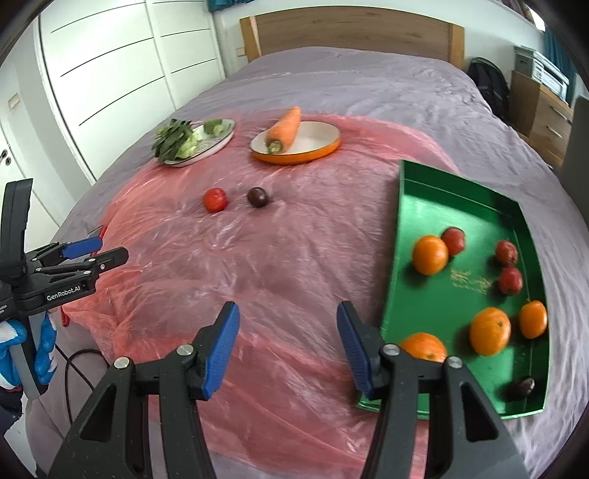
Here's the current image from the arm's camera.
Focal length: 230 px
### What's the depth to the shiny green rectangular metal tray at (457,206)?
Around 0.247 metres.

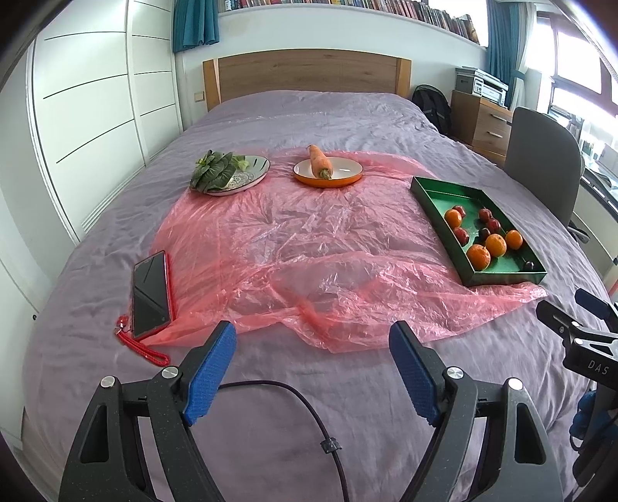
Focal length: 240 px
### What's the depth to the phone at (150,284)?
Around 0.306 metres.

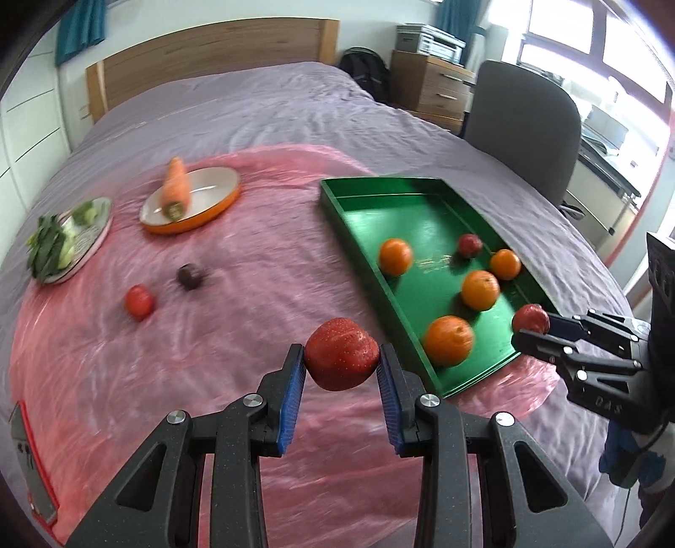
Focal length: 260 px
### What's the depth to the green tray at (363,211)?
Around 0.342 metres.

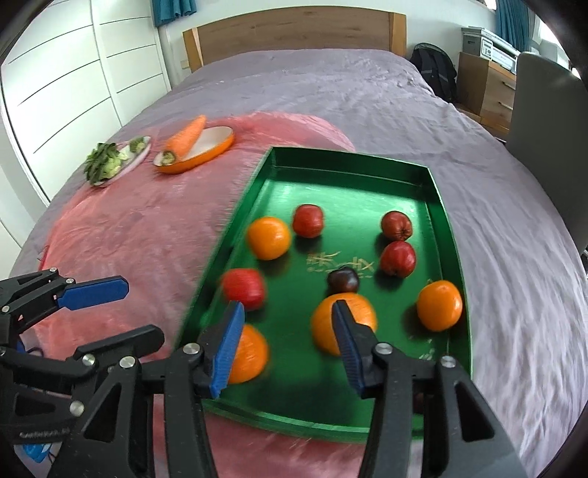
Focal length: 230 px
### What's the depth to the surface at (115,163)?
Around 0.416 metres.

